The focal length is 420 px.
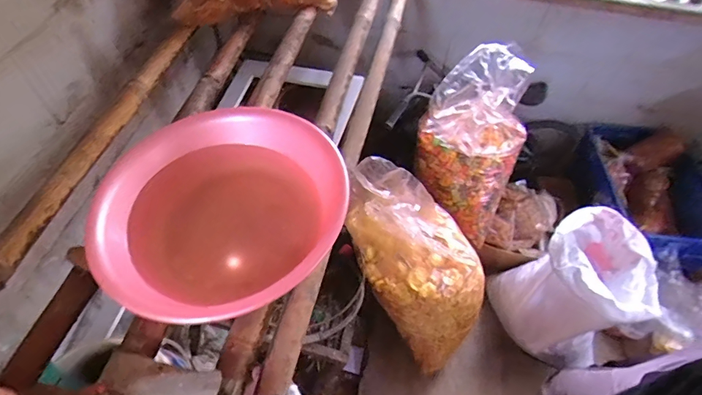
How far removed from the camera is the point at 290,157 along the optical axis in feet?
2.652

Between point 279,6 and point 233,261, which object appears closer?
point 233,261

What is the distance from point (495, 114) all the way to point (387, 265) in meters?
0.578

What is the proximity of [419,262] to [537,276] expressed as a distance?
47.5 cm

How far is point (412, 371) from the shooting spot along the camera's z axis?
1.532 m

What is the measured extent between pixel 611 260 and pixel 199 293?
1358mm

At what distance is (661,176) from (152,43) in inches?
84.01

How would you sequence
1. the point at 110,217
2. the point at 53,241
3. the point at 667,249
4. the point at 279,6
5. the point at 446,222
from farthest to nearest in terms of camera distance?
the point at 667,249
the point at 446,222
the point at 279,6
the point at 53,241
the point at 110,217

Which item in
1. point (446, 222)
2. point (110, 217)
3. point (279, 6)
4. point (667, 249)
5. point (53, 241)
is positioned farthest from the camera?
point (667, 249)

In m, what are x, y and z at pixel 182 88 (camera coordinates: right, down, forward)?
(-0.577, -0.374, 1.454)

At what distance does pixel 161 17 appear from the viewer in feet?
3.872

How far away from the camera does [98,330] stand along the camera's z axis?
1202mm

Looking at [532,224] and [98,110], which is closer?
[98,110]

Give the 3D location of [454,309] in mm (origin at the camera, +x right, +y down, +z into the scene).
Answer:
(333, 361, 1366)

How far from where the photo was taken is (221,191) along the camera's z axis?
2.537 feet

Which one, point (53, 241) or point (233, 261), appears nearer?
point (233, 261)

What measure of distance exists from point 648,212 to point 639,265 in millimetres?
487

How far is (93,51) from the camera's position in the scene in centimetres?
102.4

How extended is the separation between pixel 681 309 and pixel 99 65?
6.519 ft

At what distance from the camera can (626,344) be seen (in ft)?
5.094

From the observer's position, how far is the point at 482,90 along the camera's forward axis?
4.457ft

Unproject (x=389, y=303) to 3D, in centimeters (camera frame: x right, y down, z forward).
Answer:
(12.5, 34.5, 138.6)

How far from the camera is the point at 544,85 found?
1.641 metres
